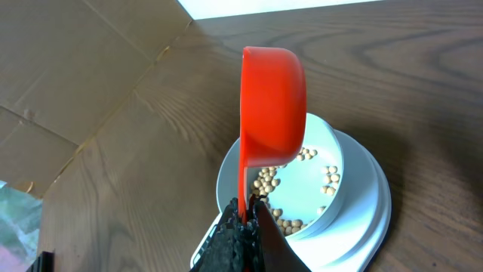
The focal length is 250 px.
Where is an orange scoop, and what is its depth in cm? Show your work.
Position in the image: (274, 91)
Edges: (240, 134), (302, 136)
Size in pixels = √((302 − 240)² + (136 − 134)²) = 62 px
True size ≈ 2.5 cm
Distance = focal length × true size / size in pixels = 250 × 2.5 / 62 = 10.1 cm
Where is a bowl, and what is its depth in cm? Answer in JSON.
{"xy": [296, 196], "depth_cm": 23.0}
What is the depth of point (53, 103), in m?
0.751
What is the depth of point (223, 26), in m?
0.697
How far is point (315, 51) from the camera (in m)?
0.397
